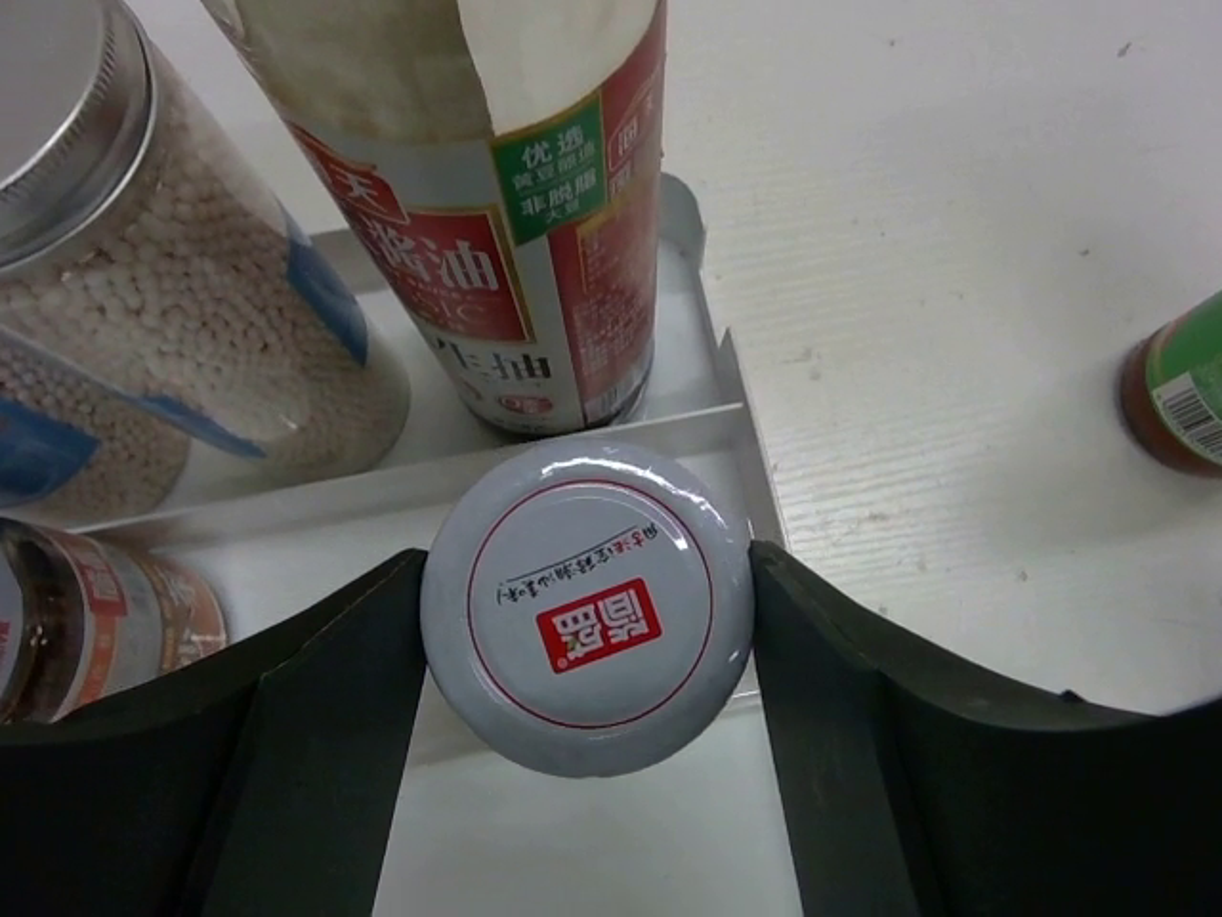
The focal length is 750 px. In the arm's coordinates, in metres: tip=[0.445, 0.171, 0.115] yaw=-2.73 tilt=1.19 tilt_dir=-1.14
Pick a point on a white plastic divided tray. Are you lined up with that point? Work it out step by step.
White plastic divided tray: pixel (489, 835)
Going straight down, the gripper lands at: (589, 562)
Gap right in the picture ≈ -0.038 m
Gap up in the picture ≈ -0.062 m
Picture right, in the arm's axes = (cos(yaw), sin(yaw)) = (cos(-2.73), sin(-2.73)) = (-0.916, -0.400)
Picture up, in the arm's axes = (-sin(yaw), cos(yaw)) = (0.400, -0.916)
Move = gap right × picture right + gap up × picture up = -0.038 × (-0.916, -0.400) + (-0.062) × (0.400, -0.916) = (0.010, 0.072) m
New position = tip + move = (0.445, 0.171) + (0.010, 0.072) = (0.455, 0.243) m
Length of the move = √(0.010² + 0.072²) = 0.073 m
Lined up (within 0.02 m)? 0.073 ≥ 0.02, so no
